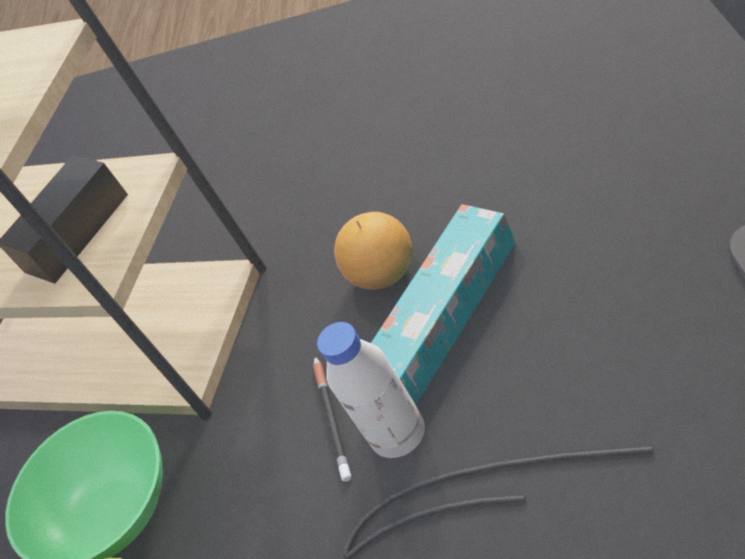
distance from camera to the bottle at (x=370, y=391) in cm? A rough figure will do. Answer: roughly 82 cm
depth from camera for the bowl at (x=86, y=489)
Report lengths in cm. A rough figure will do. Answer: roughly 98 cm
Find the depth of the pen at (x=331, y=421). Report lengths in cm. A rough figure will do. Answer: roughly 92 cm
What's the camera's distance to the surface at (x=126, y=493) in cm? A rough figure will do. Answer: roughly 96 cm
Q: distance between the pen at (x=331, y=421) and the bottle at (x=370, y=391) in cm? A rough figure will do. Answer: roughly 11 cm
Need depth of the block at (x=68, y=213) from the camera. Report lengths in cm. A rough figure will do. Answer: roughly 90 cm
What's the distance from my viewpoint to the surface at (x=466, y=314) in cm? A rough figure will do. Answer: roughly 94 cm
